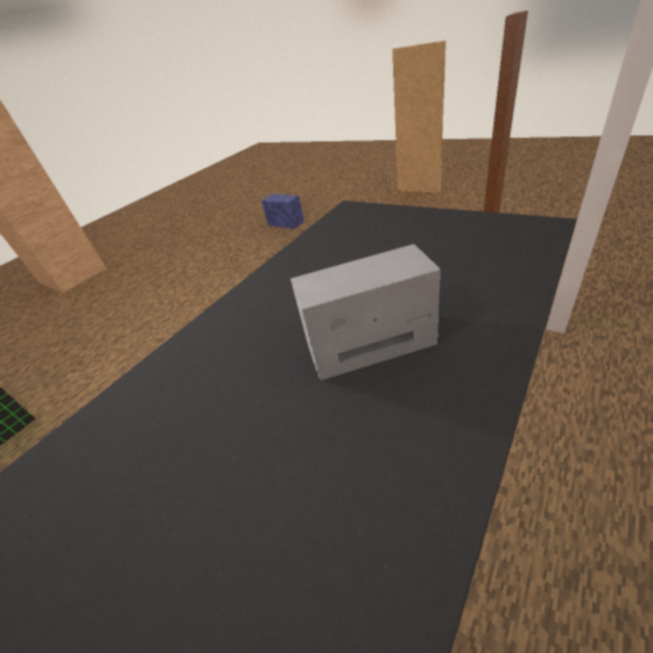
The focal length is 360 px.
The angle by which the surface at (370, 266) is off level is 0 degrees.
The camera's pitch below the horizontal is 39 degrees.
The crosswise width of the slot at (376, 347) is 0.020 m.
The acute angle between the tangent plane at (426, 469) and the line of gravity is 90 degrees.
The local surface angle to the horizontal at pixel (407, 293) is 90 degrees.
